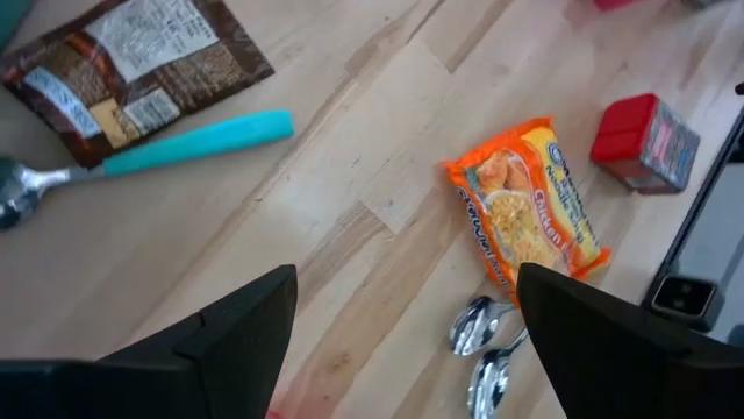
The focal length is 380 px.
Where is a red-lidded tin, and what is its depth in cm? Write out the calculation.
Position in the image: (644, 149)
Endpoints: (604, 114), (689, 174)
Apparent span = sqrt((689 - 604)**2 + (174 - 114)**2) = 104 px
Real span ~ 9.5 cm
Depth = focal length * real span / apparent span = 380 * 9.5 / 104 = 34.7 cm
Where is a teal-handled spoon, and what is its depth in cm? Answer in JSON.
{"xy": [254, 129], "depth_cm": 23.3}
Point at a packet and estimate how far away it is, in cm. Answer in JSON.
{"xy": [509, 178], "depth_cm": 28.9}
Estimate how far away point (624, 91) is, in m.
0.38
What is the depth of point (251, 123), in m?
0.23
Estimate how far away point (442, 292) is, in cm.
30.1
